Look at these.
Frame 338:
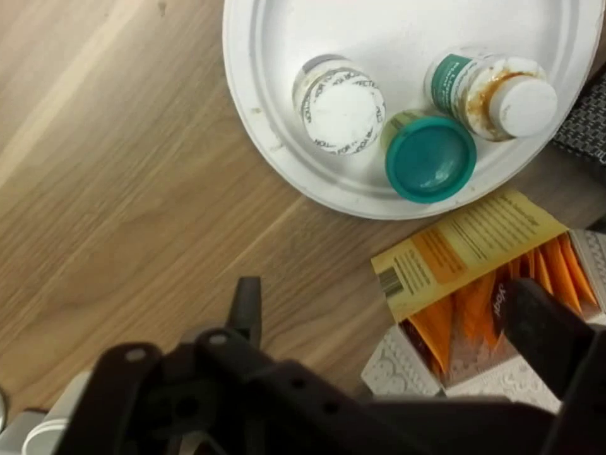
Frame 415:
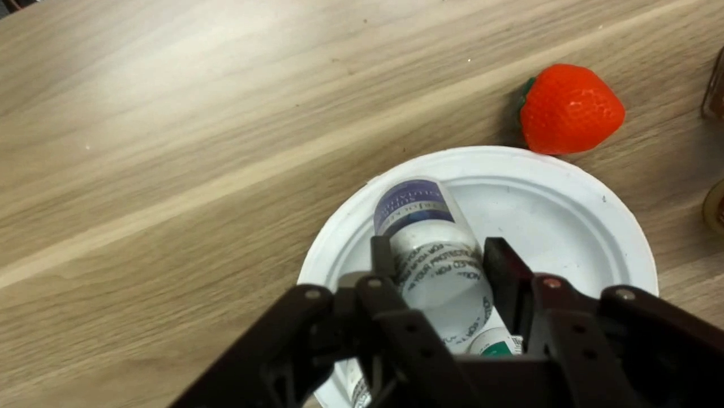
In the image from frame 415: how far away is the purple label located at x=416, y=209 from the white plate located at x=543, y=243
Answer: 11.6 cm.
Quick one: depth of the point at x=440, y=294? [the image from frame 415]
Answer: 15.4 cm.
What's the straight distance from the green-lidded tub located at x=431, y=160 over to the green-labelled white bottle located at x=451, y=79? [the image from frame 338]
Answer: 4.4 cm.
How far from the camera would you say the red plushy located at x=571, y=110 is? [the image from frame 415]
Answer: 19.5 cm.
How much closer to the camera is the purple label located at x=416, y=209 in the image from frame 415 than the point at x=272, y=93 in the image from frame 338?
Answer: 10.2 cm.
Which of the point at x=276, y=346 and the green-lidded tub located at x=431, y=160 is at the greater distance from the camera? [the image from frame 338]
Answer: The point at x=276, y=346.
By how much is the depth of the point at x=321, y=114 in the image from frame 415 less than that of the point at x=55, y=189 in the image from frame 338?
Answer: 8.2 cm.
